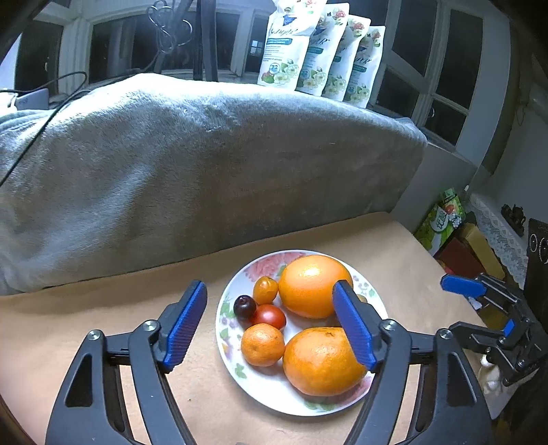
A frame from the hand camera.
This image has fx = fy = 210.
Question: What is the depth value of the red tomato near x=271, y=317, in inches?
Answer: 7.1 in

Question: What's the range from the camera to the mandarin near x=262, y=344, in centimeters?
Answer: 14.4 cm

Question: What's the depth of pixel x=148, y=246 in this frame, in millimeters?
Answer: 173 mm

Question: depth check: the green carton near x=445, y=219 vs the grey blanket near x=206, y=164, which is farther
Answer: The green carton

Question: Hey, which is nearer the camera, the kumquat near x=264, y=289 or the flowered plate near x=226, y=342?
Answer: The flowered plate

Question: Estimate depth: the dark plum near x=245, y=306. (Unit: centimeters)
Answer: 17.4 cm

